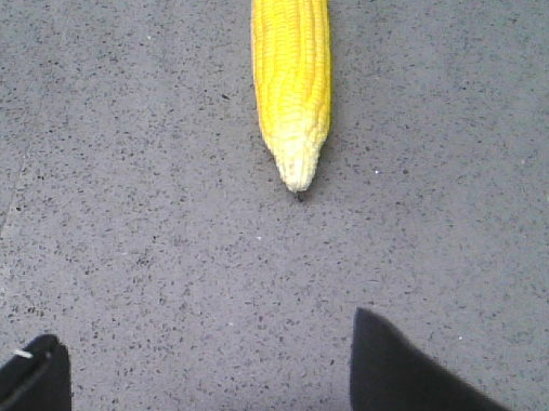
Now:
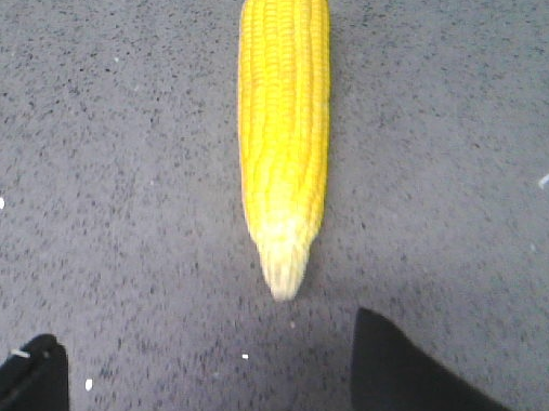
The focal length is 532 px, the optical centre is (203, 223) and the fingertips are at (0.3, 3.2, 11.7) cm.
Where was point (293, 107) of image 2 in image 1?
[298, 40]
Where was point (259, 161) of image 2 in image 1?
[271, 82]
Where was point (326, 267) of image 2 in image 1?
[336, 180]
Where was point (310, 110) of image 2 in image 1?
[313, 44]
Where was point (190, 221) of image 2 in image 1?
[213, 149]
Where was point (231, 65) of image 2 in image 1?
[245, 38]
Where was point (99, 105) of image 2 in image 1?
[134, 69]
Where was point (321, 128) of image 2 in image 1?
[323, 59]
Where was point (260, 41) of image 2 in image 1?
[268, 1]
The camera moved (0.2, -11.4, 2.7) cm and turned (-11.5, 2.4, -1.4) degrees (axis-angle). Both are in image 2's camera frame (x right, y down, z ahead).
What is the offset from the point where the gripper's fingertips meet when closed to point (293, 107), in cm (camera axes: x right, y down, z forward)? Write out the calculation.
In image 1: (298, 40)
Lens distortion: small
Without the rotation = (298, 40) rotated by (11.5, -2.4, 1.4) degrees = (289, -86)
Disparity in y = -86 - 107 = -193 px
Pixels from centre = -86 - 223 = -309 px
Depth = (focal length * move down - pixels from centre * move ahead) / disparity = (532 * (-11.4) - (-309) * 2.7) / (-193) = (-6064.8 - (-834.3)) / (-193) = -5230.5 / (-193) = 27.1 cm
Right of the camera = (x - centre x) * depth / focal length = (293 - 203) * 27.1 / 532 = 4.6 cm
Down from the camera = (y - centre y) * depth / focal length = (107 - 223) * 27.1 / 532 = -5.9 cm
Offset = (right, down, depth) - fingertips = (4.6, -5.9, 27.1) - (0.3, 3.2, 11.7) = (4.3, -9.1, 15.4) cm
Would closing now pinch that exact spot? no
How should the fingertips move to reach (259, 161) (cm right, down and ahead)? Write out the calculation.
In image 1: (271, 82)
Lens distortion: small
Without the rotation = (271, 82) rotated by (11.5, -2.4, 1.4) degrees = (258, -38)
Disparity in y = -38 - 161 = -199 px
Pixels from centre = -38 - 223 = -261 px
Depth = (focal length * move down - pixels from centre * move ahead) / disparity = (532 * (-11.4) - (-261) * 2.7) / (-199) = (-6064.8 - (-704.7)) / (-199) = -5360.1 / (-199) = 26.9 cm
Right of the camera = (x - centre x) * depth / focal length = (259 - 203) * 26.9 / 532 = 2.8 cm
Down from the camera = (y - centre y) * depth / focal length = (161 - 223) * 26.9 / 532 = -3.1 cm
Offset = (right, down, depth) - fingertips = (2.8, -3.1, 26.9) - (0.3, 3.2, 11.7) = (2.5, -6.3, 15.2) cm
Would closing now pinch that exact spot? no
